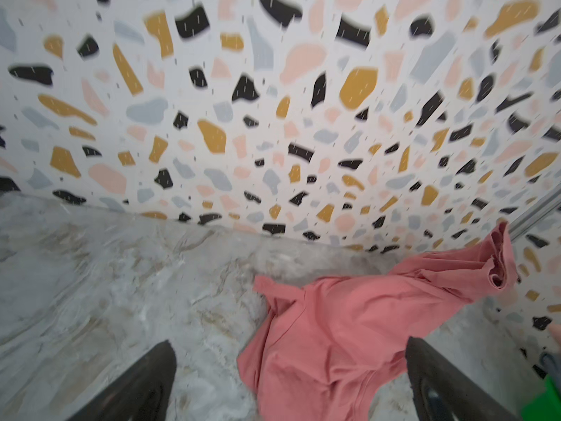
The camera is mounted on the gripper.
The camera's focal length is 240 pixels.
1. What's the approach distance from the fingertips to the cloth at 322,354?
7.4 inches
2. Is the cloth at 322,354 positioned to the left or right of the gripper in this frame?
Right
